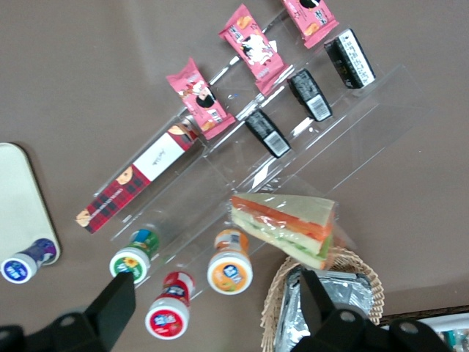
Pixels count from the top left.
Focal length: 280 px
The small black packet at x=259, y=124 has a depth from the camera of 383 mm.
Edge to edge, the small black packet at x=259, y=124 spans 28 mm.
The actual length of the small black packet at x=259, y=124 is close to 72 mm.
